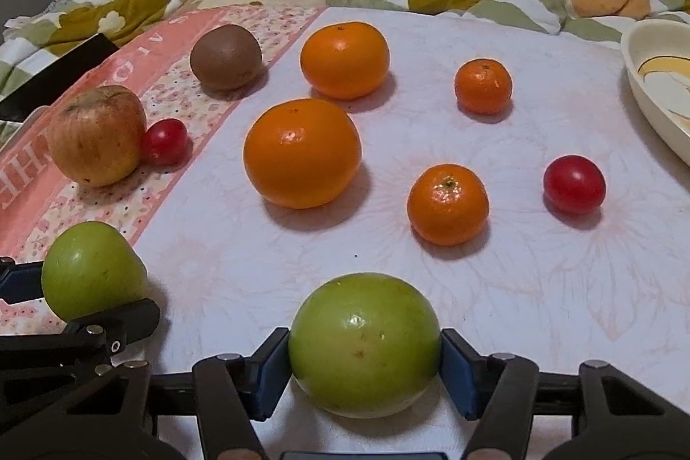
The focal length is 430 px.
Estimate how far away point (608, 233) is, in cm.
19.0
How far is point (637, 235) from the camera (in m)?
0.187
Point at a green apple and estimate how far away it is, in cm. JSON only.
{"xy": [364, 337], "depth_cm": 12.3}
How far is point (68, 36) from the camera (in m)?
0.746
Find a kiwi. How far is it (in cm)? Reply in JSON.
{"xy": [224, 58], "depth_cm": 27.0}
